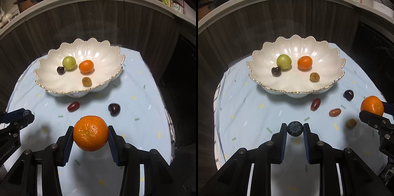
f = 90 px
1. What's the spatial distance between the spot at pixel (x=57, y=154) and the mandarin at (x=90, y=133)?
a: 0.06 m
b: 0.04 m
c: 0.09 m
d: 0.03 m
b: 0.04 m
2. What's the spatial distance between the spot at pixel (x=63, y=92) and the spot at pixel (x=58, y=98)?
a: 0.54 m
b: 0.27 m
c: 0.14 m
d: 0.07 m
d: 0.07 m
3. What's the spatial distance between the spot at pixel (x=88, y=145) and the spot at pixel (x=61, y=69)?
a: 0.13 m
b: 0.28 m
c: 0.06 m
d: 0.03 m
b: 0.28 m
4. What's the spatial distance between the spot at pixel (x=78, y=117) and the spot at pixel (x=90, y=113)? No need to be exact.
0.03 m
